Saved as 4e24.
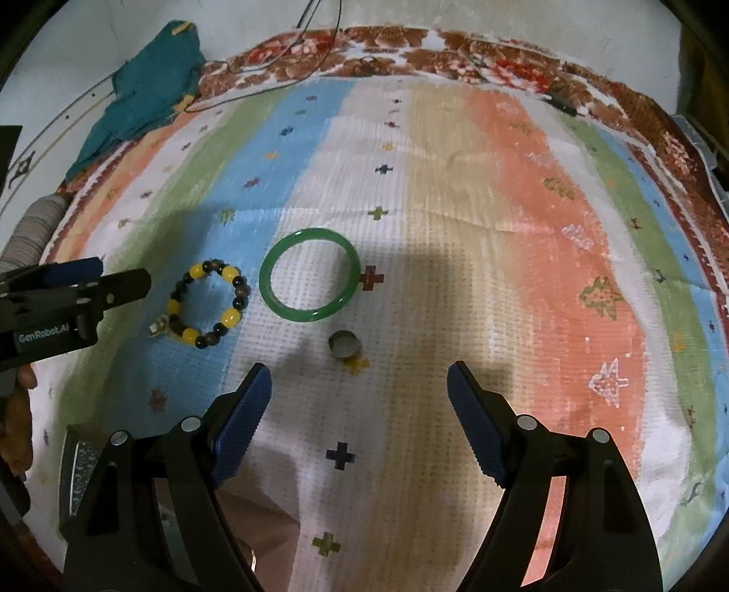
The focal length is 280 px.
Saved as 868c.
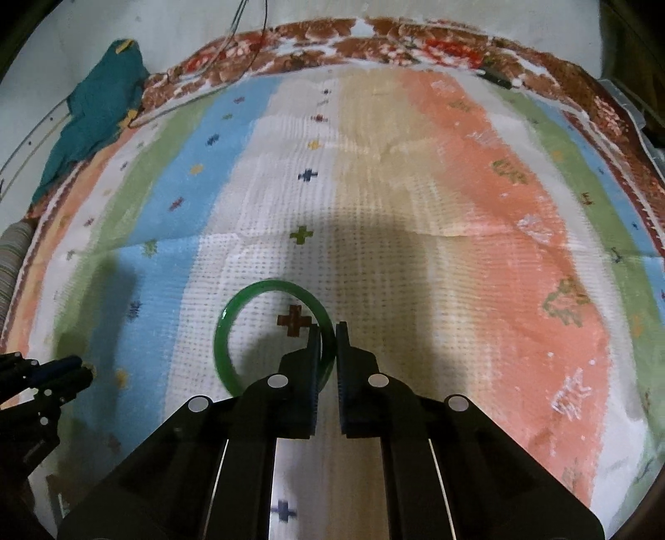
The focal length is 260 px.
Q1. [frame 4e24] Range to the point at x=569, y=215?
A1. About 21.0 cm.

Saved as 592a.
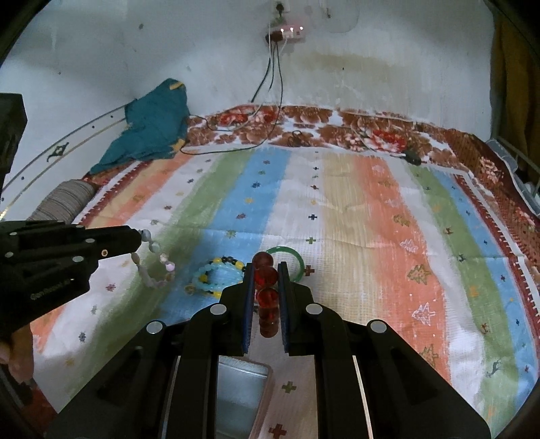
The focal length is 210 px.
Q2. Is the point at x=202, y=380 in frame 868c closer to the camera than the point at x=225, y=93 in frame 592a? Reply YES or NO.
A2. YES.

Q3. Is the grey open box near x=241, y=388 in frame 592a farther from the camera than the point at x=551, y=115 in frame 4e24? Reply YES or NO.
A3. NO.

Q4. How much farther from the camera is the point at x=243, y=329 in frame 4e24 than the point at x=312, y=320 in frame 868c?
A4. 3.4 cm.

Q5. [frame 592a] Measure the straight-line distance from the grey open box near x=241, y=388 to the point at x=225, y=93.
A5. About 108.6 cm.

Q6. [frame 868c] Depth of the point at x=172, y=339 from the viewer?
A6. About 14.5 cm.

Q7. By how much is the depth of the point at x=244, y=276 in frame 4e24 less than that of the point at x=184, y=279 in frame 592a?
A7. 10.2 cm.

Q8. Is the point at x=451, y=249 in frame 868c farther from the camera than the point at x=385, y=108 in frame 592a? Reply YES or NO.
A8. NO.

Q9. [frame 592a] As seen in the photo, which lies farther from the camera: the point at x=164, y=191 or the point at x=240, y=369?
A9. The point at x=164, y=191.

